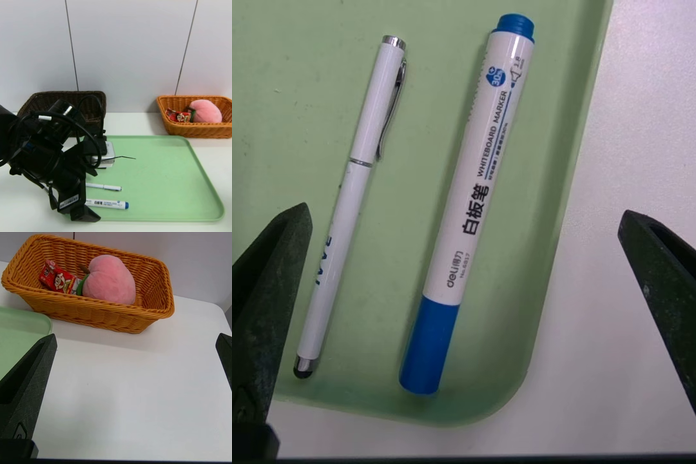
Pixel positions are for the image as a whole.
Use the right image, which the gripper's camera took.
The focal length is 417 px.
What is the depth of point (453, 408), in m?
0.171
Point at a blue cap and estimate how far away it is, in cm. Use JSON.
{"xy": [430, 345], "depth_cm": 15.8}
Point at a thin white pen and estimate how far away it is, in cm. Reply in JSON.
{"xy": [360, 174], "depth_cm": 15.5}
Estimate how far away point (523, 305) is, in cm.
16.8
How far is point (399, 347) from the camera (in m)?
0.173
